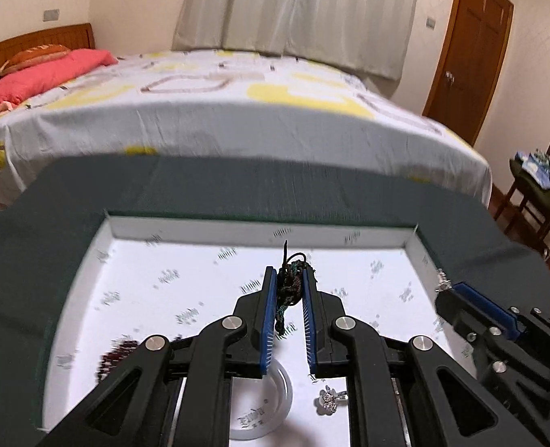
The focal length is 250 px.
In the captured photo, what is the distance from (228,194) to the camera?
0.326 metres

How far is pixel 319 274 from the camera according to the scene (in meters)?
0.223

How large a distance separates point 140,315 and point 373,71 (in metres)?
1.916

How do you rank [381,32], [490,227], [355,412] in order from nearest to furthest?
[355,412] → [490,227] → [381,32]

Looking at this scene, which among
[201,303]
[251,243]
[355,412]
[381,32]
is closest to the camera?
[355,412]

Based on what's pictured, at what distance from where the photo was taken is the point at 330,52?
1.365 meters

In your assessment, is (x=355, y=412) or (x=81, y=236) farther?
(x=81, y=236)

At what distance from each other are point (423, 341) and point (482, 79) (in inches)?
104.77

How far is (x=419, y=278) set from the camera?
227mm

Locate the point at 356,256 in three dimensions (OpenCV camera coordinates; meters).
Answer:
(0.082, 0.034, 0.243)

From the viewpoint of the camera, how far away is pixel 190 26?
1.227 meters

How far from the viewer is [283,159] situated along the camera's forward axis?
1.374 ft

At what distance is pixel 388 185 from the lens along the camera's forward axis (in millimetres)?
403

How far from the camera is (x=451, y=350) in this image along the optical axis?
6.41 inches

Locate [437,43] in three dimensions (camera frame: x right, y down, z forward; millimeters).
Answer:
(1284, -1448, 1283)

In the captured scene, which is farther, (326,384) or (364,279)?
(364,279)

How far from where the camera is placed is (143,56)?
1.269 meters

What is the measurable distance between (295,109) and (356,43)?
4.825 feet

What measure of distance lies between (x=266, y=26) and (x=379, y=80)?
3.051 ft

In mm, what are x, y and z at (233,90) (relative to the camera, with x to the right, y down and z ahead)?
(-89, -274, 460)

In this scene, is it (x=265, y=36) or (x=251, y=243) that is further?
(x=265, y=36)

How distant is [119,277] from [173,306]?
2.39 inches

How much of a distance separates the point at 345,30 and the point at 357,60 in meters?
0.237
